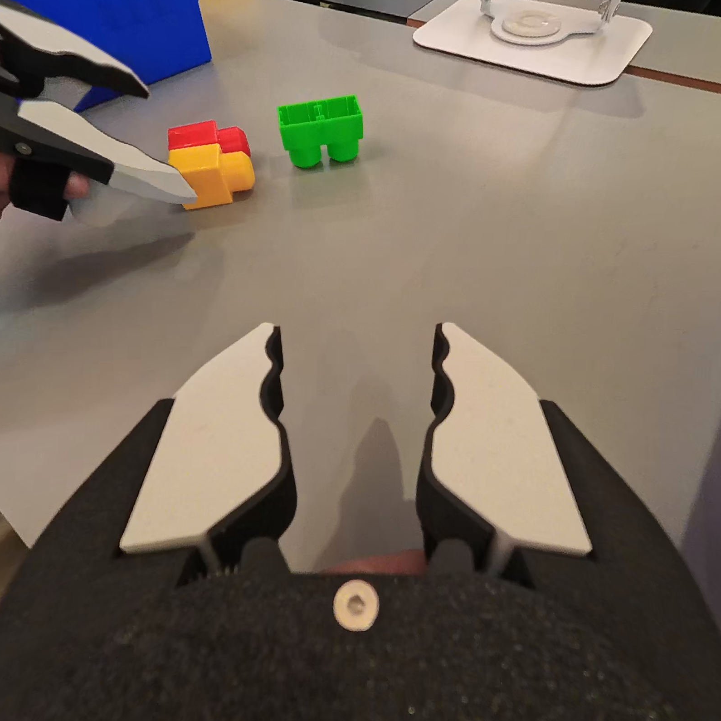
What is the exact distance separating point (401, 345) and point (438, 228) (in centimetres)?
10.4

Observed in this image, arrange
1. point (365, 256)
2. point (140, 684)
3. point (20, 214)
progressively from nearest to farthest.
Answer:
point (140, 684) < point (365, 256) < point (20, 214)

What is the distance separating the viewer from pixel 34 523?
178mm

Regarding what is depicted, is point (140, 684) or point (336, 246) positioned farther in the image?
point (336, 246)

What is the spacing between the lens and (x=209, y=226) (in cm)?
27.6

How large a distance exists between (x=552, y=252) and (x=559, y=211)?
0.04m

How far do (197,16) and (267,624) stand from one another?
538 millimetres

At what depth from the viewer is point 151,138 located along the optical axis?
34.1 cm

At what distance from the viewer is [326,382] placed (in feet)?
0.68

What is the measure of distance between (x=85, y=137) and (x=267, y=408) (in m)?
0.21

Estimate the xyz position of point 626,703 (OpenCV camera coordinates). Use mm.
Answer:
(30, 39, 42)

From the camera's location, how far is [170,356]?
22.1 centimetres

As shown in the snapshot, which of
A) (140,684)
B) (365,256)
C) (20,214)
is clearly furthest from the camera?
(20,214)

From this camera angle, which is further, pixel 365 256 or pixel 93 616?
pixel 365 256

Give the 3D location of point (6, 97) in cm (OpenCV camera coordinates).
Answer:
(-16.8, -12.6, 17.2)

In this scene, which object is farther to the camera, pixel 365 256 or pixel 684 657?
pixel 365 256

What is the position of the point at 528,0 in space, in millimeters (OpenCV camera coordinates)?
(208, -442, 437)

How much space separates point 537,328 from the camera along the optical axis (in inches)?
8.54

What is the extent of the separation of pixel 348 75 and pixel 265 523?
0.46m

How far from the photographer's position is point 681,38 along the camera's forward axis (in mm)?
381

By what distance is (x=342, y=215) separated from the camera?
0.28 m

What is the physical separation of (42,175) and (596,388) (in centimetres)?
32.1

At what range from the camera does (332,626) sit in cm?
4.8
